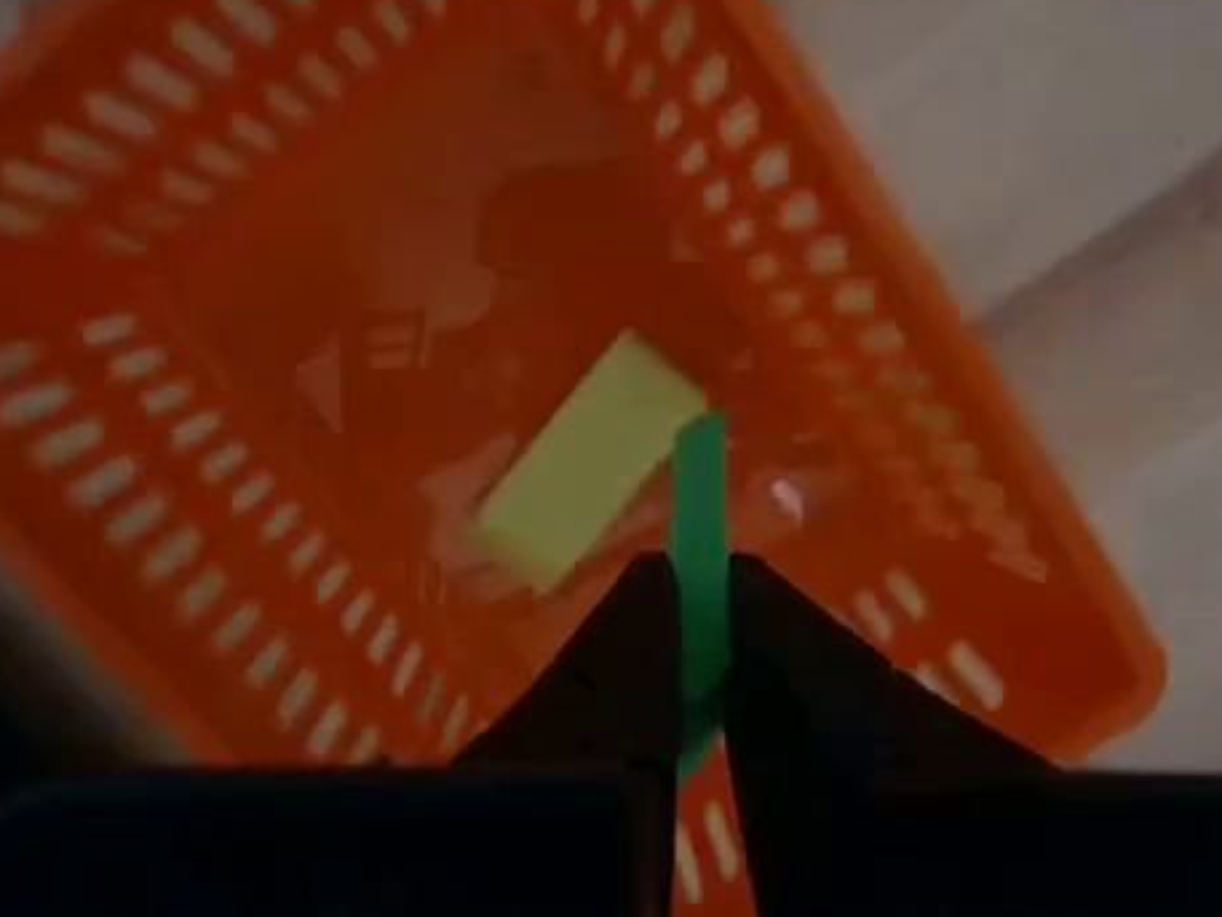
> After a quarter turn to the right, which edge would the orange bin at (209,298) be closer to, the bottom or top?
top
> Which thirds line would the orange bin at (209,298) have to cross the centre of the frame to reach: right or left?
right
